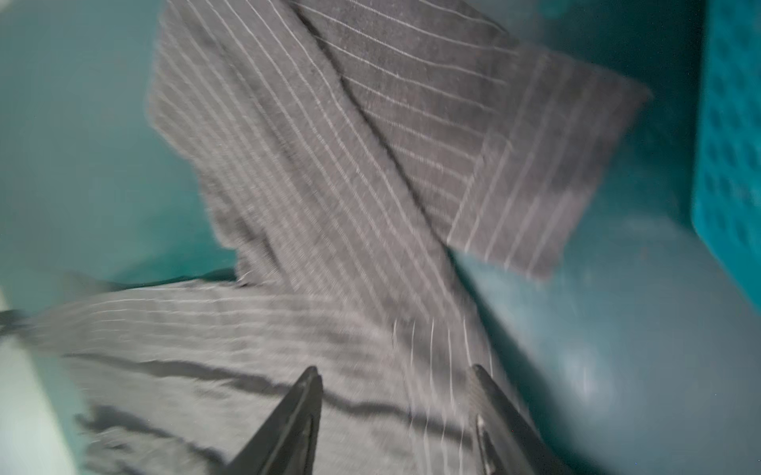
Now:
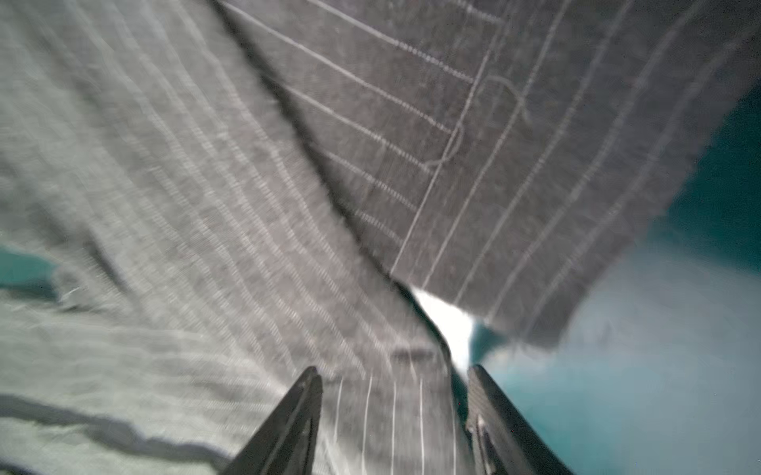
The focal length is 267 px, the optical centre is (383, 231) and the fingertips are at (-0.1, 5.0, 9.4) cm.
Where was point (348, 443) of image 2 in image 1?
[420, 363]
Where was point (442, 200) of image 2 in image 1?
[473, 198]
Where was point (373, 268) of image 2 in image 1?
[435, 240]
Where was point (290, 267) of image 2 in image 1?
[385, 245]
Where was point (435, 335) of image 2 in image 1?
[465, 286]
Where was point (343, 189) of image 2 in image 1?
[420, 194]
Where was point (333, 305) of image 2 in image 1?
[409, 268]
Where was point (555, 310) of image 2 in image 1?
[545, 257]
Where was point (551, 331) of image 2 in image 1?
[545, 269]
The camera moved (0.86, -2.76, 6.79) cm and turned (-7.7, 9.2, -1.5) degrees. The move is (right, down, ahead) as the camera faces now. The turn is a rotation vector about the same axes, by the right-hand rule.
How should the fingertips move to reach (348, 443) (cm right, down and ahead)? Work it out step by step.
Same point in image 1: (420, 363)
Lens distortion: small
Corrected for the turn = (420, 363) rotated by (7.7, -9.2, 1.5) degrees = (373, 320)
Shift in y = 320 - 443 = -123 px
Pixels from centre = 320 - 231 = 89 px
Depth = (focal length * move down - pixels from centre * move ahead) / shift = (267 * (-2.76) - 89 * 6.79) / (-123) = (-736.92 - 604.31) / (-123) = -1341.23 / (-123) = 10.9 cm
Right of the camera ~ -1.5 cm
Down from the camera ~ 8.1 cm
Offset = (right, down, depth) - fingertips = (-1.5, 8.1, 10.9) - (-0.1, 5.0, 9.4) = (-1.4, 3.1, 1.5) cm
Would closing now pinch that exact spot? no
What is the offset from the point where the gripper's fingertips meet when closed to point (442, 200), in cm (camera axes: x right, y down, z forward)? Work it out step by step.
Same point in image 1: (473, 198)
Lens distortion: small
Corrected for the turn = (473, 198) rotated by (7.7, -9.2, 1.5) degrees = (430, 165)
Shift in y = 165 - 200 = -35 px
Pixels from centre = 165 - 231 = -66 px
Depth = (focal length * move down - pixels from centre * move ahead) / shift = (267 * (-2.76) - (-66) * 6.79) / (-35) = (-736.92 - (-448.14)) / (-35) = -288.78 / (-35) = 8.3 cm
Right of the camera = (x - centre x) * depth / focal length = (442 - 383) * 8.3 / 267 = 1.8 cm
Down from the camera = (y - centre y) * depth / focal length = (200 - 231) * 8.3 / 267 = -1.0 cm
Offset = (right, down, depth) - fingertips = (1.8, -1.0, 8.3) - (-0.1, 5.0, 9.4) = (1.9, -6.0, -1.1) cm
Would closing now pinch that exact spot? no
